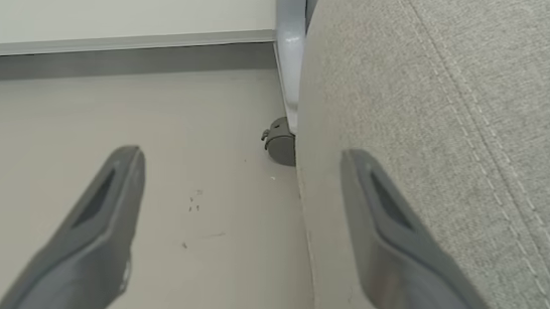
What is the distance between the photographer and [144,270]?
519 mm

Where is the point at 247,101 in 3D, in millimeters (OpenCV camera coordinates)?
(-40, -77, 705)

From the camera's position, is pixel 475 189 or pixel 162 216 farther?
pixel 162 216

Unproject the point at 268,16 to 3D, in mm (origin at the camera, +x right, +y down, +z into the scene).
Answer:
(-9, -195, 688)

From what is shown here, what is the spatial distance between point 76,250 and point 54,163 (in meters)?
0.594

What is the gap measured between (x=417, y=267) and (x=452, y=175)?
128mm

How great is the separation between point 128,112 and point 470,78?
1.805 ft

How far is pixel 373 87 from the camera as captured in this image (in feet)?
0.872

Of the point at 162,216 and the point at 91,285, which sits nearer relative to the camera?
the point at 91,285

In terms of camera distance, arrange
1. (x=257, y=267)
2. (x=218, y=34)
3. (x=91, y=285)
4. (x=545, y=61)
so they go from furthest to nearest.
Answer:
(x=218, y=34), (x=257, y=267), (x=545, y=61), (x=91, y=285)

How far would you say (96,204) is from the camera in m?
0.091

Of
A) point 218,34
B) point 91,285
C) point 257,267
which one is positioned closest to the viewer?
point 91,285

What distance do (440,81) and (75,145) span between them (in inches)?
21.14

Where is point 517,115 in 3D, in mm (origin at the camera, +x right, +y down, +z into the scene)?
(92, -15, 197)

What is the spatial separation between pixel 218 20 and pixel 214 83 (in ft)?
0.313

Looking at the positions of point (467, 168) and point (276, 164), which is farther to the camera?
point (276, 164)

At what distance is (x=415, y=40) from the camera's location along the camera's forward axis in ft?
0.836

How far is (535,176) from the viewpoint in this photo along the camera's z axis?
18.0 centimetres

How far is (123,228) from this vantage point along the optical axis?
9.0cm

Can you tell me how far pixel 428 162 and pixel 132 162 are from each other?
0.477ft

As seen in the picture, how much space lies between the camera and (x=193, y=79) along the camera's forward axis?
738mm

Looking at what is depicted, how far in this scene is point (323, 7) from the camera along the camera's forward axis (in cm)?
37.3

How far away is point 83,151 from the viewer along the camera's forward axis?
2.080 feet
